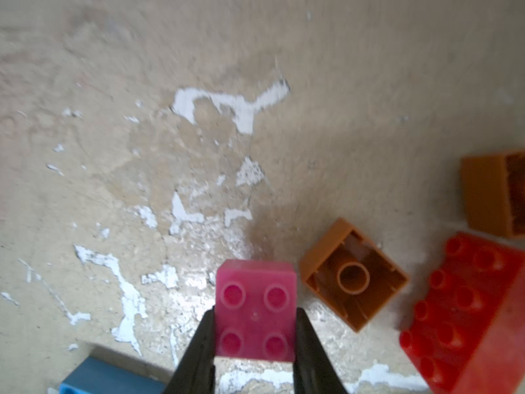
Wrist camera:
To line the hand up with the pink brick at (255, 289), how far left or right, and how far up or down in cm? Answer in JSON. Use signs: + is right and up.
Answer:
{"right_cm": 0.1, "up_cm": 2.1}
